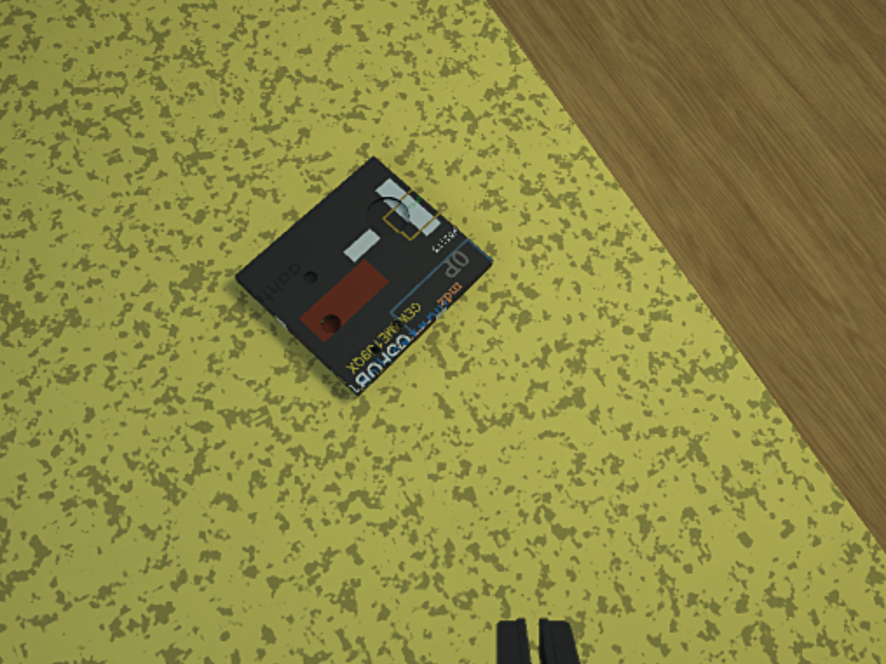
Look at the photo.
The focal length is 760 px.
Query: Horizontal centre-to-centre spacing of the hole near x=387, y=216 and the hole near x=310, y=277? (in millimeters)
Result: 56
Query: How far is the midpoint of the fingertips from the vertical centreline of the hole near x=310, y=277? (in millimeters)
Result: 183
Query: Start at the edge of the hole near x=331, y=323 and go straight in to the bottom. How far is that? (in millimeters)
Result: 6
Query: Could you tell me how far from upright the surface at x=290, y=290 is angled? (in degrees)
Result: 90
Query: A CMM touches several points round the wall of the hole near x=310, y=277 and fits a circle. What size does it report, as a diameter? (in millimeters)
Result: 8
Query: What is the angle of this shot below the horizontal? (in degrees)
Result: 71
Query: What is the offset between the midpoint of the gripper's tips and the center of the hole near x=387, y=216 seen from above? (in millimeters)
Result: 209
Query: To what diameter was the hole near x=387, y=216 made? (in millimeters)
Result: 24
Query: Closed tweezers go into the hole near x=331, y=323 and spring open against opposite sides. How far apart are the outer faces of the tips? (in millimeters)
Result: 11
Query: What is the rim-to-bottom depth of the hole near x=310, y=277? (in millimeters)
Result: 3
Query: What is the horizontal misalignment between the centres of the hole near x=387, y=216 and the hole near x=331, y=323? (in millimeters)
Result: 71
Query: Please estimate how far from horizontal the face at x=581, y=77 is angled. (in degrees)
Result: 0
